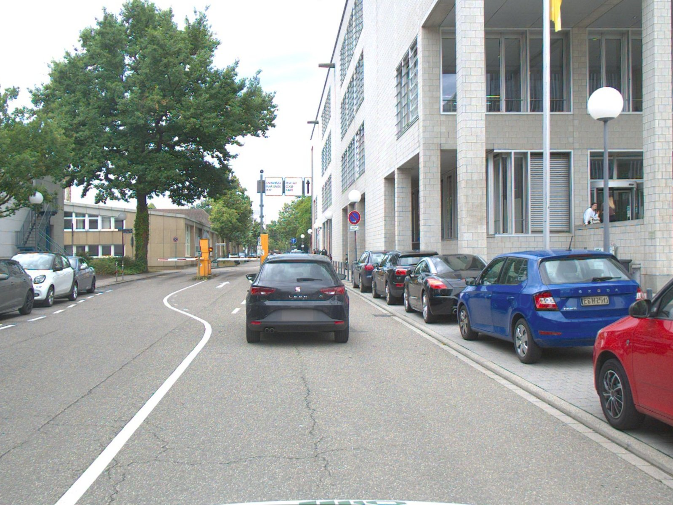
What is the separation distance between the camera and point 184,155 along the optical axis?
175 ft

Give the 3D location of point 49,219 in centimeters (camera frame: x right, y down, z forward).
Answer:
(-1968, -215, 4597)

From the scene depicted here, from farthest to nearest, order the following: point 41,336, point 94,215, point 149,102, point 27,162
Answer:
point 94,215
point 149,102
point 27,162
point 41,336

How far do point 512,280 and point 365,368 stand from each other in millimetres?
2300

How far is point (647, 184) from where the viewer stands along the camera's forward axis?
65.8ft

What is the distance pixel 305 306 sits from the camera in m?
10.5

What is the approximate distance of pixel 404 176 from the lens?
3005 centimetres

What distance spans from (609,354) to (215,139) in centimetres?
4171

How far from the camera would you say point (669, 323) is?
525cm

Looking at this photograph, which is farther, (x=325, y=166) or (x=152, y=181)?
(x=325, y=166)

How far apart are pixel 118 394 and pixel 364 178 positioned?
1386 inches

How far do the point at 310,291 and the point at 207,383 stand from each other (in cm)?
301

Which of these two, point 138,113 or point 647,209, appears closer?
point 647,209

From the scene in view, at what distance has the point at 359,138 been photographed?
4448 centimetres

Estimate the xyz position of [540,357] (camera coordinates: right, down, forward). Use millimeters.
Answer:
(2677, 1311, 9028)

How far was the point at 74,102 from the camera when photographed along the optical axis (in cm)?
4392

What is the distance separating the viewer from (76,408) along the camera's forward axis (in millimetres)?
6568

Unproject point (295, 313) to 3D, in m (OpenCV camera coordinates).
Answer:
(-0.62, 0.89, 10.36)

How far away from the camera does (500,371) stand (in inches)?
350

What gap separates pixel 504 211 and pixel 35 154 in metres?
19.3

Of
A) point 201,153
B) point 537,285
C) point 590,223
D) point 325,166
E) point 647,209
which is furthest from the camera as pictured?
point 325,166

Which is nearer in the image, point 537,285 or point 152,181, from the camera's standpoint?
point 537,285

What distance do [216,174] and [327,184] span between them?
79.6ft
